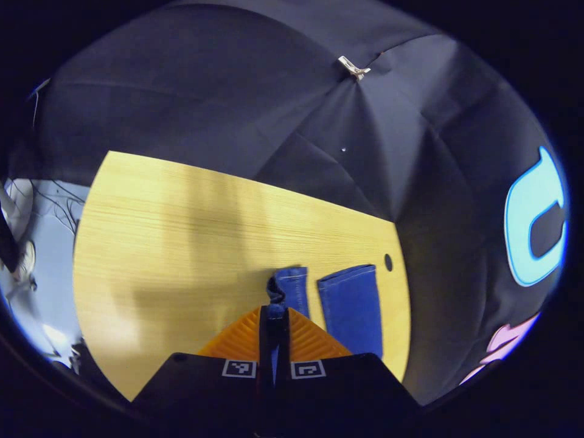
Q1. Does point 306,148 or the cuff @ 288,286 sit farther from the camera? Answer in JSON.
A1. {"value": "point 306,148"}

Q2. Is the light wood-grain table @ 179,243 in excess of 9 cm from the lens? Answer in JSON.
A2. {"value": true}

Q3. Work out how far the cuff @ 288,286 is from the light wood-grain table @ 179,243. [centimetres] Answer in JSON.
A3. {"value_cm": 15.7}

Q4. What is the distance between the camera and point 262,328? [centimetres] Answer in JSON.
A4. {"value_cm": 9.5}

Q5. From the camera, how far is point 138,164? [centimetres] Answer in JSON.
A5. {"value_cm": 20.1}

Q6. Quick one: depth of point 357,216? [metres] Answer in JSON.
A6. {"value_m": 0.452}

